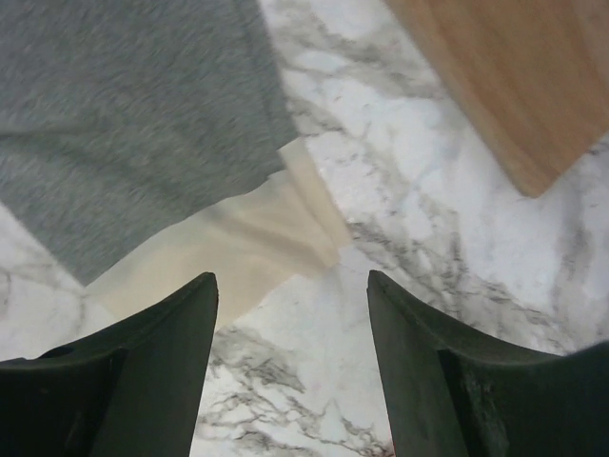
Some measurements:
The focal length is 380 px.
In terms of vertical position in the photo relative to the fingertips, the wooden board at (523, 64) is further up.
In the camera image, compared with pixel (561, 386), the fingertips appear higher.
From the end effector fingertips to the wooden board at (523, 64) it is 7.8 inches.
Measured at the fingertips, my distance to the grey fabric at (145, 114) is 5.1 inches.
